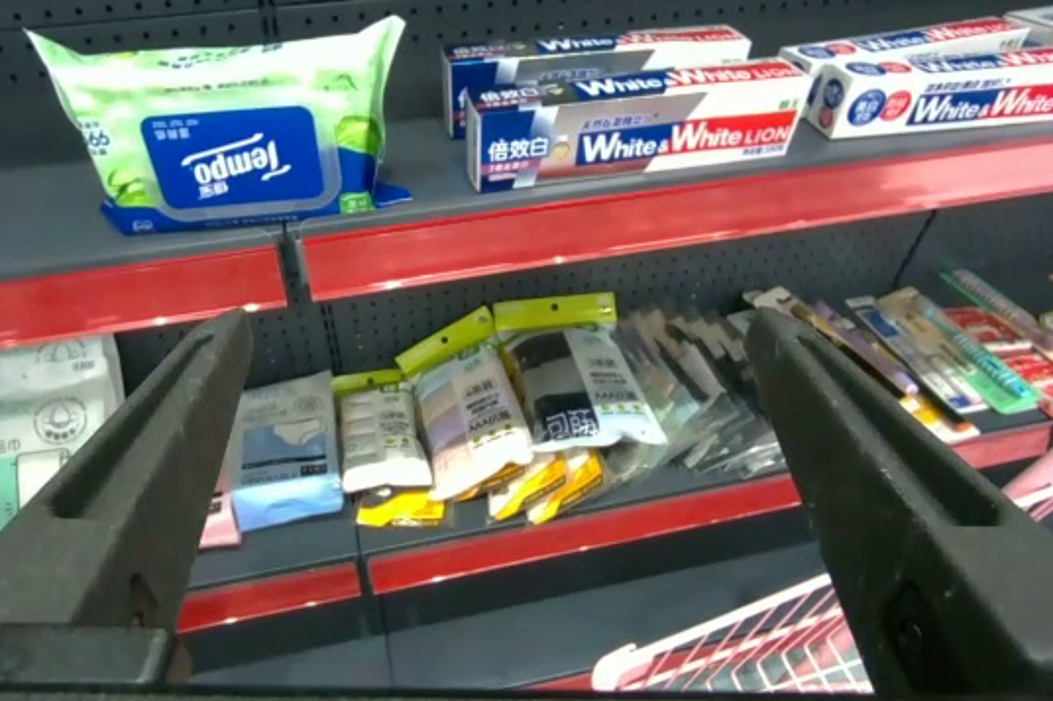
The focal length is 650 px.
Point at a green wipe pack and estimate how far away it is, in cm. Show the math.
Position in the image: (221, 128)
Endpoints: (81, 132), (384, 119)
Span in pixels = sqrt((384 - 81)^2 + (132 - 119)^2) = 303 px
Physical span: about 17.0 cm
Depth = focal length * physical span / span in pixels = 650 * 17.0 / 303 = 36.5 cm
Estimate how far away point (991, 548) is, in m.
0.07
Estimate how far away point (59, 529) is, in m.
0.08
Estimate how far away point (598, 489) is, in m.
0.70
